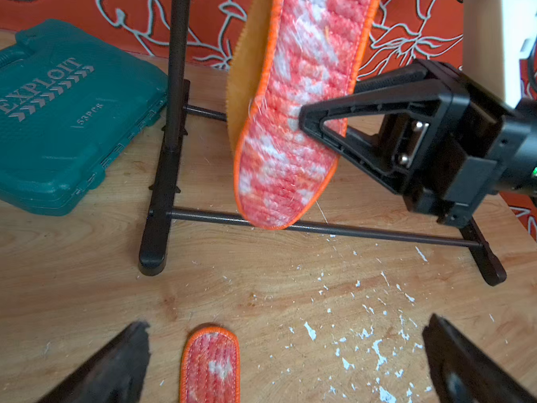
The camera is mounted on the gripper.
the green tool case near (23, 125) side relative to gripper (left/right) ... left
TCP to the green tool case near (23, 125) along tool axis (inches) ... 8
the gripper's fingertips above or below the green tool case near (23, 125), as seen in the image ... below
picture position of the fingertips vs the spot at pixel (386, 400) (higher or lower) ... higher
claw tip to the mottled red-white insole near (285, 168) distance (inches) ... 4
